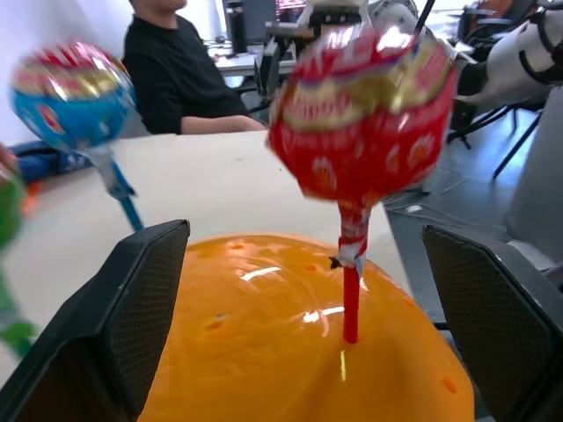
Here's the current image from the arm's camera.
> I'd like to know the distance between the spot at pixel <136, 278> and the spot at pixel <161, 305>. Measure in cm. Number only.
1.5
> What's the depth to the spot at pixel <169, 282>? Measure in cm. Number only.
8.6
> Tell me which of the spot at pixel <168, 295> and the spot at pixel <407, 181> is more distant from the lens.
spot at pixel <407, 181>
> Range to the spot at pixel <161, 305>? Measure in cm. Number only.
7.9
